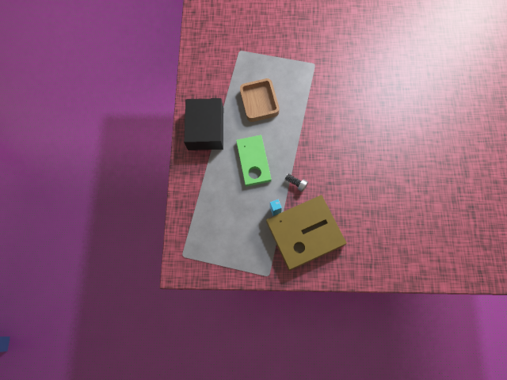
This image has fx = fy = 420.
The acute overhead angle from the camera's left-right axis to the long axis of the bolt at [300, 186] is 32°.
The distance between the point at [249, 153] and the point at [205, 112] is 15.4 centimetres.
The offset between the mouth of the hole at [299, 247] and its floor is 2.1 centimetres.
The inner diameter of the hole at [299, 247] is 2.7 centimetres.
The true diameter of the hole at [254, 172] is 3.3 centimetres.
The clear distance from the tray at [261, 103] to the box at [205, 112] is 5.4 centimetres.
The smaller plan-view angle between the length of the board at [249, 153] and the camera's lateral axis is 79°.
